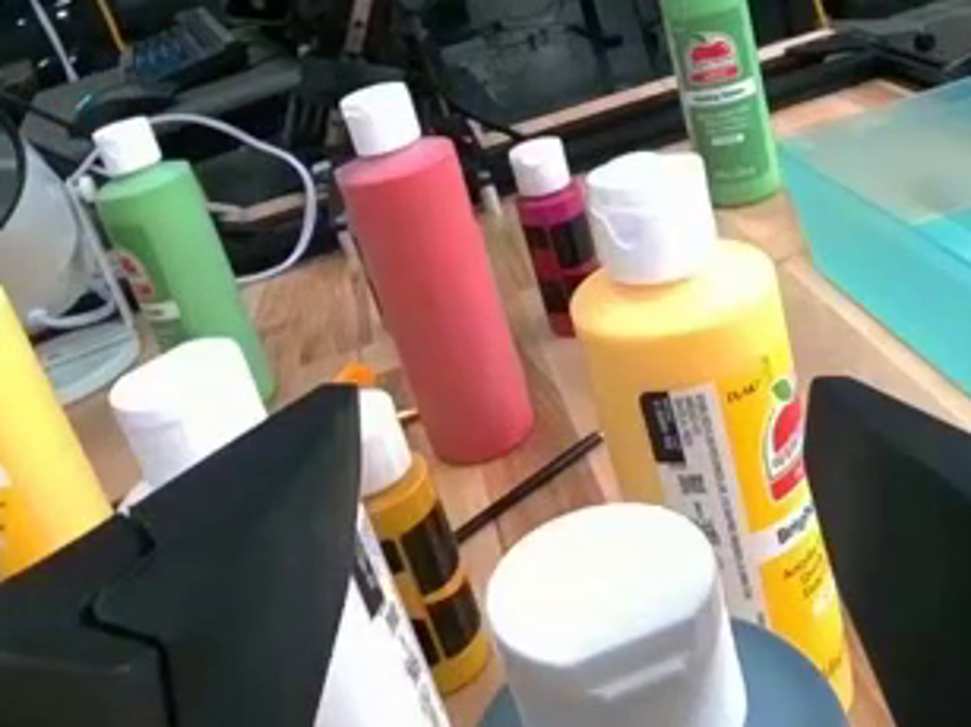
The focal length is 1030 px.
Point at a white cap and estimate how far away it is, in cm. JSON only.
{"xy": [605, 614], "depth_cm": 12.5}
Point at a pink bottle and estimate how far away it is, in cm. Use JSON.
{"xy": [415, 235], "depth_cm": 40.3}
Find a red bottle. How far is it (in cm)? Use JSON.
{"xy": [551, 191], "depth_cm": 50.1}
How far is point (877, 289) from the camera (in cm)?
44.4
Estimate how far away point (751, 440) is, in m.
0.232
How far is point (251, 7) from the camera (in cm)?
57.1
